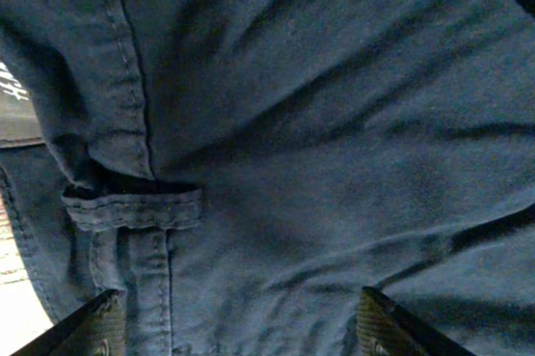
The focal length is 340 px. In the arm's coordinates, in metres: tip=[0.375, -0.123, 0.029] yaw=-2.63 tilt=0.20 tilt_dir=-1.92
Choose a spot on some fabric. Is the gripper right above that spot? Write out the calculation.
Fabric: pixel (349, 128)
Spot straight below the gripper: (225, 240)
Offset right in the picture ≈ 0.047 m
Offset up in the picture ≈ 0.043 m
Picture right, in the arm's axes = (cos(yaw), sin(yaw)) = (cos(-2.63), sin(-2.63)) = (-0.872, -0.490)
Picture up, in the arm's axes = (-sin(yaw), cos(yaw)) = (0.490, -0.872)
Move = offset right × picture right + offset up × picture up = 0.047 × (-0.872, -0.490) + 0.043 × (0.490, -0.872) = (-0.020, -0.061) m
New position = tip + move = (0.375, -0.123) + (-0.020, -0.061) = (0.355, -0.184) m
Length of the move = √((-0.020)² + (-0.061)²) = 0.064 m
Lined up (within 0.02 m)? 0.064 ≥ 0.02, so no
